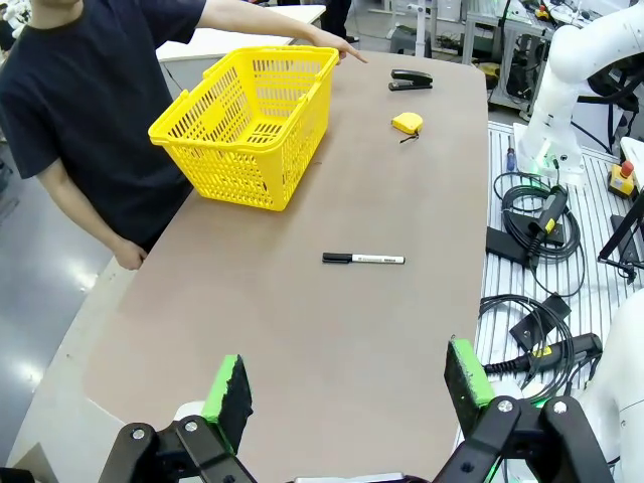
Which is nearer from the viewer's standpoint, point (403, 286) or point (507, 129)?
point (403, 286)

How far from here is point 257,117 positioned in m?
0.85

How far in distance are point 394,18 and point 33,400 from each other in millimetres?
4450

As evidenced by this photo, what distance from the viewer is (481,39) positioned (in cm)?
240.8

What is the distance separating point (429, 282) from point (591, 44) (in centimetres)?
66.6

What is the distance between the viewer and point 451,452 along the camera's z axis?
0.41 meters

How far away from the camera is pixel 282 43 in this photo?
1.21 metres

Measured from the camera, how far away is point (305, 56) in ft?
2.30

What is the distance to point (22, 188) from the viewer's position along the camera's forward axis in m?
2.42

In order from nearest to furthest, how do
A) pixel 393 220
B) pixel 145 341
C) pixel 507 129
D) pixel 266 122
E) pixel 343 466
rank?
pixel 343 466 → pixel 145 341 → pixel 393 220 → pixel 266 122 → pixel 507 129

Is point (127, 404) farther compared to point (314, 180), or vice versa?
point (314, 180)

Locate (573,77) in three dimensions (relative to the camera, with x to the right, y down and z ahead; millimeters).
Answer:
(607, -399, 656)

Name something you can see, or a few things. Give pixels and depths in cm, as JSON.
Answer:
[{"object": "table", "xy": [443, 221], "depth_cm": 63.6}, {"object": "basket", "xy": [253, 126], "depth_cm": 84.5}]

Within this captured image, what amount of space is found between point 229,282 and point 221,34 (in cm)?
128.6

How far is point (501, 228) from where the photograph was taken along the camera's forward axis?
31.13 inches

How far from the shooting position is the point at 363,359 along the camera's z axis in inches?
19.79

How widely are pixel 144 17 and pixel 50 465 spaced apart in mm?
1805

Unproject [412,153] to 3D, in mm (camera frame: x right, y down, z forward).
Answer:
(199, -196, 751)
